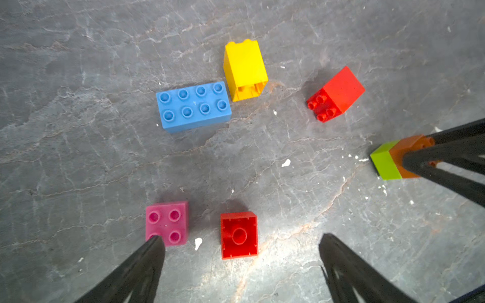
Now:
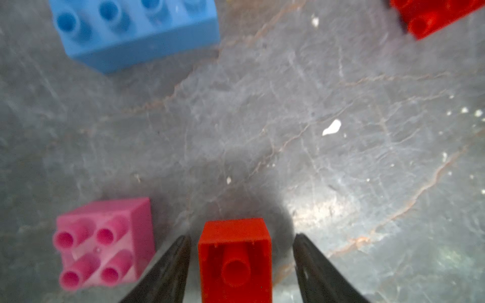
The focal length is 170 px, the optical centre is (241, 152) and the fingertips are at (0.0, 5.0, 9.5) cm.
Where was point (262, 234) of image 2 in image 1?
[252, 214]
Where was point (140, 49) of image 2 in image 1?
[193, 125]
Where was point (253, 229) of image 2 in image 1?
[247, 214]
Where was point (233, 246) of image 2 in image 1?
[238, 220]
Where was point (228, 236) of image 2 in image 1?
[235, 215]
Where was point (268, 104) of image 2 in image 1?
[253, 151]
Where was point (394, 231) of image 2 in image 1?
[323, 220]
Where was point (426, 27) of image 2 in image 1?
[326, 117]
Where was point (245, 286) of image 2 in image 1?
[244, 244]
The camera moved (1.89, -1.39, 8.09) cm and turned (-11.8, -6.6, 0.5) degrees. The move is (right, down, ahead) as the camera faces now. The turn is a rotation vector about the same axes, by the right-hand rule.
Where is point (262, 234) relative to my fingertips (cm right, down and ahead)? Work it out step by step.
Match in image 1: (252, 214)
Lens distortion: small
With the camera's turn undone = (252, 214) rotated by (11.8, 6.6, -0.5) degrees = (271, 177)
Parallax in y = 177 − 234 = -57 px
Pixels from centre = 177 − 152 = 25 px
Depth = (focal length × move down − pixels from centre × move ahead) / parallax = (170 × (-1.39) − 25 × 8.09) / (-57) = (-236.3 − 202.25) / (-57) = -438.55 / (-57) = 7.7 cm
Right of the camera ≈ 1.0 cm
Down from the camera ≈ 3.5 cm
From the fingertips = (right, down, depth) − fingertips = (1.0, 3.5, 7.7) − (0.0, 5.0, 9.5) = (1.0, -1.5, -1.8) cm
Between the fingers? no
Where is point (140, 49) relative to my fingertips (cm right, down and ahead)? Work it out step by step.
Match in image 1: (193, 125)
Lens distortion: small
With the camera's turn undone = (193, 125) rotated by (11.8, 6.6, -0.5) degrees = (211, 89)
Parallax in x = 211 − 140 = 71 px
Pixels from centre = 211 − 241 = -30 px
Depth = (focal length × move right − pixels from centre × move ahead) / parallax = (170 × 1.89 − (-30) × 8.09) / 71 = (321.3 − (-242.7)) / 71 = 564 / 71 = 7.9 cm
Right of the camera ≈ -4.7 cm
Down from the camera ≈ -4.5 cm
From the fingertips = (right, down, depth) − fingertips = (-4.7, -4.5, 7.9) − (0.0, 5.0, 9.5) = (-4.7, -9.5, -1.6) cm
Between the fingers? no
